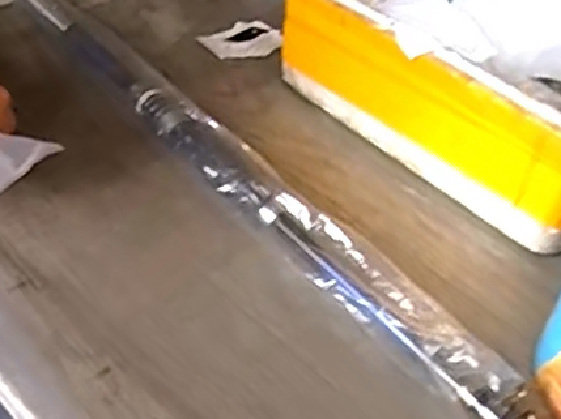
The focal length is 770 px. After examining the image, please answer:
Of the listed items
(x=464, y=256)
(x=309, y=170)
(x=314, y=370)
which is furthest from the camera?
(x=309, y=170)

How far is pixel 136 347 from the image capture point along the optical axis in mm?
435

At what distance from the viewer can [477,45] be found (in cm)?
59.1

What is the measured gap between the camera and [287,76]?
644 millimetres

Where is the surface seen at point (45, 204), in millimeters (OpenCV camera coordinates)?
(-159, -4, 515)

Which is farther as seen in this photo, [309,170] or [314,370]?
[309,170]

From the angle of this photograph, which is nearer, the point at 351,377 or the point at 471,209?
the point at 351,377

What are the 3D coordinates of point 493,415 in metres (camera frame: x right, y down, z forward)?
(0.112, 0.108, 0.405)

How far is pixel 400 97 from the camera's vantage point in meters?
0.55

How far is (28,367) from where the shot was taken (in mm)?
417

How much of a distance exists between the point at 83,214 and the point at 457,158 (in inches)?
10.22

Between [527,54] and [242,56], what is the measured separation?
24.2cm

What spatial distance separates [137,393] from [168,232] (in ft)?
0.41

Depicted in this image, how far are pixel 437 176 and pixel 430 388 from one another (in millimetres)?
180

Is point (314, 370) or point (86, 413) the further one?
point (314, 370)

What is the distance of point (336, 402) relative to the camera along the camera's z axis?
42.1 centimetres

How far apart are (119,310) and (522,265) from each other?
265 millimetres

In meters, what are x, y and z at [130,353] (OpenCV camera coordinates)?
(-0.085, 0.081, 0.433)

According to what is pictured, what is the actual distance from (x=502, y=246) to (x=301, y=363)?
0.17 metres

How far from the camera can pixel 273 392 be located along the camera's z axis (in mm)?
424

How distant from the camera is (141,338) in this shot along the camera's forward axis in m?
0.44

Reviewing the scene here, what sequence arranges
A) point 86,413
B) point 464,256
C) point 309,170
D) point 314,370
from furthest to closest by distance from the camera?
point 309,170 > point 464,256 > point 314,370 > point 86,413

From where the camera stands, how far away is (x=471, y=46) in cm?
59.0
